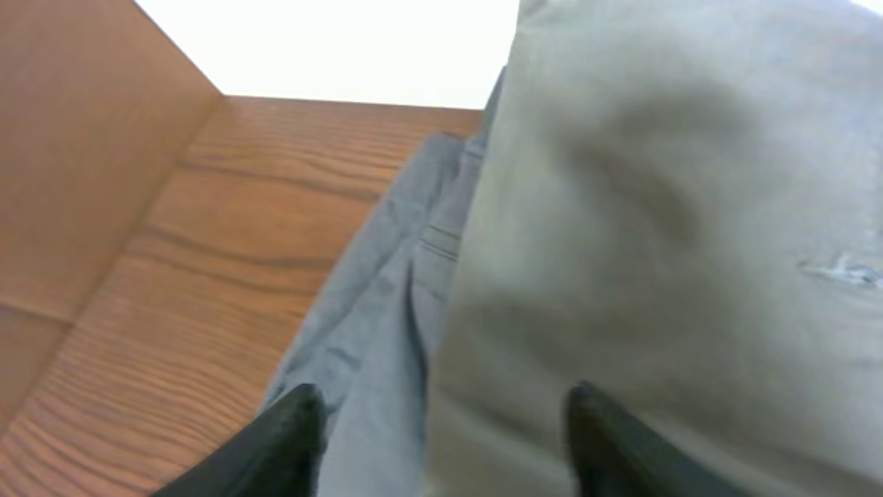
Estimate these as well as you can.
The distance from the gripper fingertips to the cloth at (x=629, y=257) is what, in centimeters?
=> It measures 11.2 centimetres.
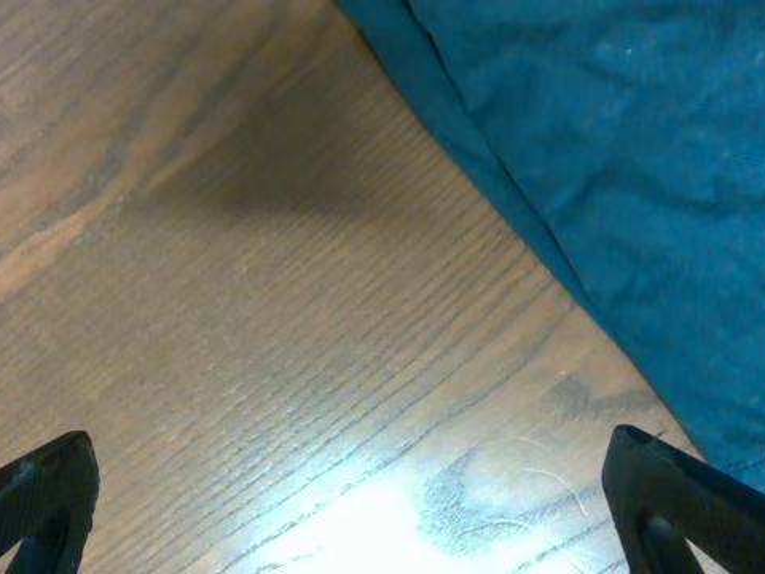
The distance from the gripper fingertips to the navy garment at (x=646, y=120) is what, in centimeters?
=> It measures 21.8 centimetres.
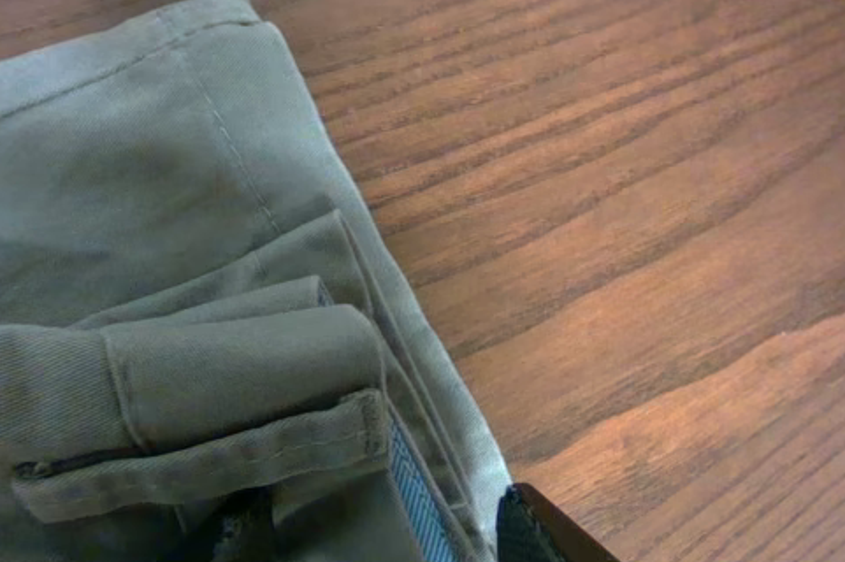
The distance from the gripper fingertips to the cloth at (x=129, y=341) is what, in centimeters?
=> It measures 4.9 centimetres.
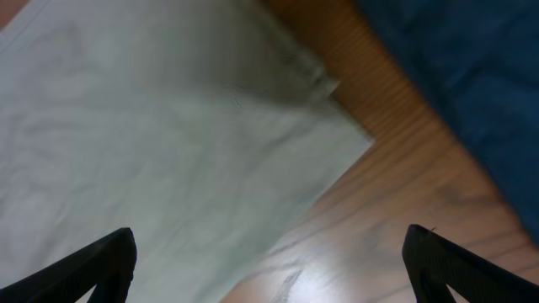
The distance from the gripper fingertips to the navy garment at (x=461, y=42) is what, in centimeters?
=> It measures 21.1 centimetres.
